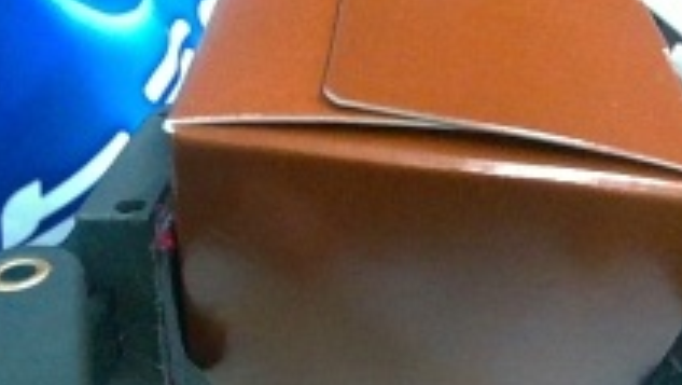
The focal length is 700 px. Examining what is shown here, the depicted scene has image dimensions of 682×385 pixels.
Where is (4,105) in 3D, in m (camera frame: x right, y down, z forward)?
(-0.050, -0.013, 0.102)

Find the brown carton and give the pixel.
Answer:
[454,208]

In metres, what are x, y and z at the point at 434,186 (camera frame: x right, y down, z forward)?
(0.008, -0.001, 0.062)

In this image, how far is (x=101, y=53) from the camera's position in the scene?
123 mm

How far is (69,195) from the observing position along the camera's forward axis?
0.117 meters

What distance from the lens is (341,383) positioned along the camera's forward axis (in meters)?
0.083

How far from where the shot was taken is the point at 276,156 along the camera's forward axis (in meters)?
0.061

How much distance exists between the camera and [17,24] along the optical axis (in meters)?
0.103

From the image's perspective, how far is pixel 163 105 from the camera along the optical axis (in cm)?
14.2

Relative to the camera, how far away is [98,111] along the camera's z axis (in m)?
0.121

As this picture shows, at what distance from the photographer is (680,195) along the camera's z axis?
62 mm
